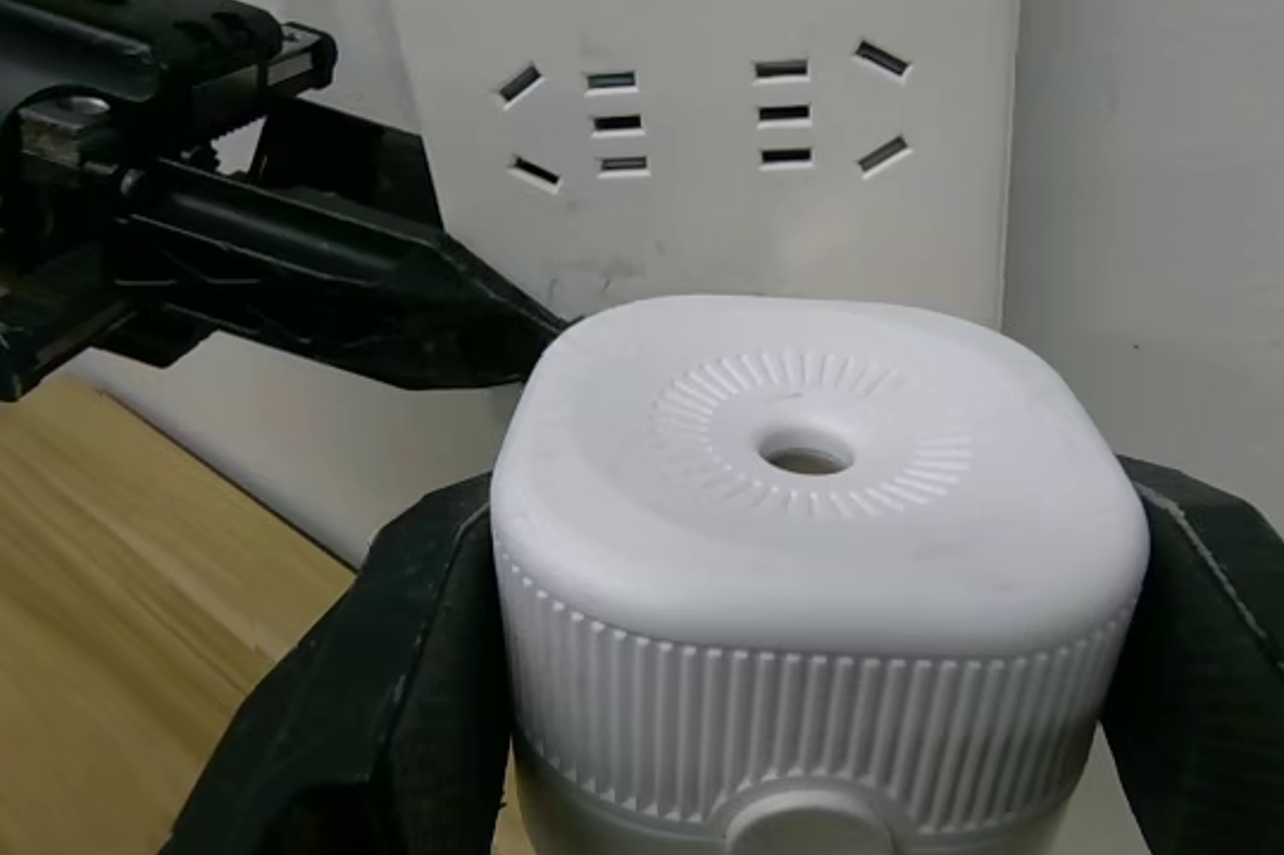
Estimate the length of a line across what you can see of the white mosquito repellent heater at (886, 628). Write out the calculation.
Physical span ≈ 4.8 cm
Opposite edges: (506, 617), (1121, 636)
Span in pixels = √((1121 - 506)² + (636 - 617)²) = 615 px
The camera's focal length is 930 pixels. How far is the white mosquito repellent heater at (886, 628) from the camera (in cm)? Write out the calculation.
Depth = focal length × physical span / span in pixels = 930 × 4.8 / 615 = 7.3 cm
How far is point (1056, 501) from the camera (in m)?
0.077
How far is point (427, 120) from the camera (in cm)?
13.1
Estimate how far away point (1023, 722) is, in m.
0.069
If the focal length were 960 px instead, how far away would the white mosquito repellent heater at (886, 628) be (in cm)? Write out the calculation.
Depth = focal length × physical span / span in pixels = 960 × 4.8 / 615 = 7.5 cm
